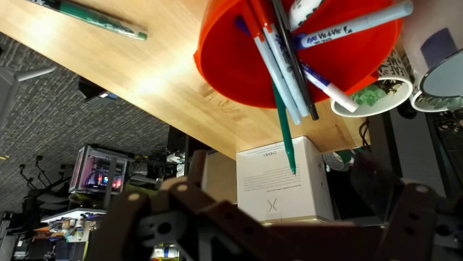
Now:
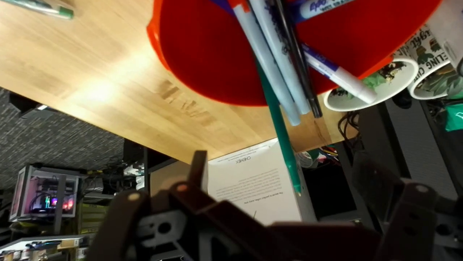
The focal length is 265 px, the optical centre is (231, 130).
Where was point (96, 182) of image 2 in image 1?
[141, 166]
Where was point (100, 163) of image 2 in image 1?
[146, 149]
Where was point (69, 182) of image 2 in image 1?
[119, 164]
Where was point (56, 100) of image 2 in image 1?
[126, 93]
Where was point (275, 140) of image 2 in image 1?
[298, 138]
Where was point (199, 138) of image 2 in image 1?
[232, 131]
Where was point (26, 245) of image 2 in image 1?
[81, 215]
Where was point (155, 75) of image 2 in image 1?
[198, 79]
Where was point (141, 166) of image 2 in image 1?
[183, 154]
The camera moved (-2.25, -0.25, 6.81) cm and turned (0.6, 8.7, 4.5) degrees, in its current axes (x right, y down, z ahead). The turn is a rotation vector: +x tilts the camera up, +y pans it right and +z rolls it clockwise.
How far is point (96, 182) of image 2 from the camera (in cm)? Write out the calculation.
In image 1: (141, 166)
Lens distortion: small
Corrected for the turn = (141, 166) rotated by (-0.6, -8.7, -4.5) degrees = (97, 180)
Shift in y = 180 - 182 = -2 px, too small to triangulate
Depth by eye: about 335.2 cm
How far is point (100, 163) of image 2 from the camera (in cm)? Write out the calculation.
In image 1: (146, 149)
Lens distortion: small
Corrected for the turn = (146, 149) rotated by (-0.6, -8.7, -4.5) degrees = (101, 162)
Shift in x = 101 - 100 = 1 px, too small to triangulate
Depth by eye: about 307.2 cm
